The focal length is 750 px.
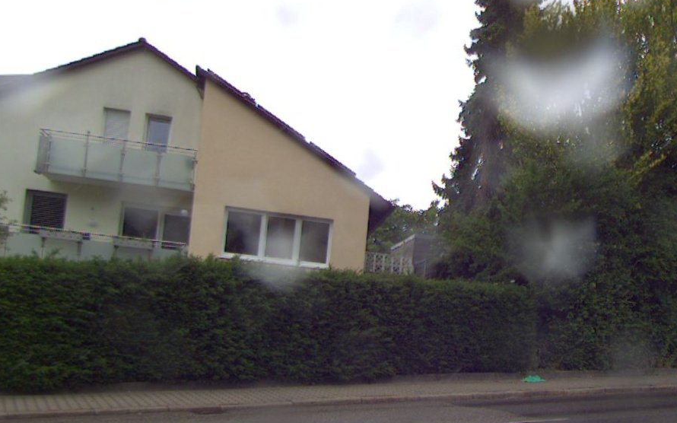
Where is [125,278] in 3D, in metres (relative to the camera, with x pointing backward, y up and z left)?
(-13.48, -1.13, 3.65)

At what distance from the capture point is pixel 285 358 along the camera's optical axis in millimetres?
14654

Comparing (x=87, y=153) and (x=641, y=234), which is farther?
(x=87, y=153)

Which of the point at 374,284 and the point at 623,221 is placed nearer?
the point at 374,284

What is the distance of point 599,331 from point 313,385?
8052 mm

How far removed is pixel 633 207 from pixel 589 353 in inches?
157

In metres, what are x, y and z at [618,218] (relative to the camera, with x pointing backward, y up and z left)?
(-18.51, -0.15, -7.13)

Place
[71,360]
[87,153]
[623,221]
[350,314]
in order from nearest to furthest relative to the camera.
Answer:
[71,360] < [350,314] < [623,221] < [87,153]

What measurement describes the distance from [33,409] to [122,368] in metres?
2.46

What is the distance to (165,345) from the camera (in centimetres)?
1368

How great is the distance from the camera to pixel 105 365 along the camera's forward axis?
1318 cm

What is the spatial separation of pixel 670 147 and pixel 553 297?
5.32 meters

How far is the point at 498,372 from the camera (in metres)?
16.6

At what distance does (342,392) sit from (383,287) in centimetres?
323

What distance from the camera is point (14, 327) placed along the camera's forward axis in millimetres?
12782

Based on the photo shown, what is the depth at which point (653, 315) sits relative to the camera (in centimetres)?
2039

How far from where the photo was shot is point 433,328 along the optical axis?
16.0m

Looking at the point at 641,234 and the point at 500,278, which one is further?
the point at 641,234

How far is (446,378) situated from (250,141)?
1106 centimetres

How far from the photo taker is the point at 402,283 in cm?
1583

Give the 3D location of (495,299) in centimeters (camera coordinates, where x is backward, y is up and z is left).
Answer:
(-1669, -191, -358)

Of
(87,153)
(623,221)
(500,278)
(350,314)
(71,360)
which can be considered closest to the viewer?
(71,360)

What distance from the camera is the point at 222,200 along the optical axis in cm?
2346
